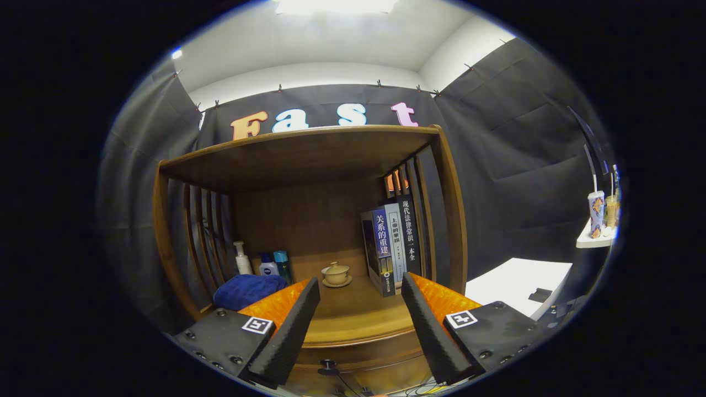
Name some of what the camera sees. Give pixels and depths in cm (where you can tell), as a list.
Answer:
- small dark knob (329, 365)
- saucer (334, 285): 48.3 cm
- white table (518, 286)
- folded blue towel (248, 291): 33.9 cm
- white pump bottle (241, 259): 46.9 cm

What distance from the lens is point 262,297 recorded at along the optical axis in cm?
32.2

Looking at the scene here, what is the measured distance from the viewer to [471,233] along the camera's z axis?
1055 mm

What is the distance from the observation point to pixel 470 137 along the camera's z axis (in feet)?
3.494

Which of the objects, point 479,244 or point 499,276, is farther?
point 479,244

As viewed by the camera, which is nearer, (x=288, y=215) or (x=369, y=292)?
(x=369, y=292)

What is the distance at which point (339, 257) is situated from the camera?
58.3 centimetres

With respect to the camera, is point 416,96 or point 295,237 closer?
point 295,237

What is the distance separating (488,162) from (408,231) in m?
1.042

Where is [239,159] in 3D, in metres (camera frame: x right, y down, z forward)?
(-0.236, -0.106, 0.296)

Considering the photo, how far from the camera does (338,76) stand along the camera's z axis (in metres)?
1.024

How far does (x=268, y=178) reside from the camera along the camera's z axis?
18.08 inches

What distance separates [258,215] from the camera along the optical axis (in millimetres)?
556

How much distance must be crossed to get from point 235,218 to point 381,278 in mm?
528

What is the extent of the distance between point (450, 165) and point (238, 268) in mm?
663

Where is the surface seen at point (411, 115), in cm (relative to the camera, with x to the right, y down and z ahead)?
(37.3, -71.4, 106.3)

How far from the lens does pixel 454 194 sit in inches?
11.09

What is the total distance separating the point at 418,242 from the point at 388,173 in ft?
0.948
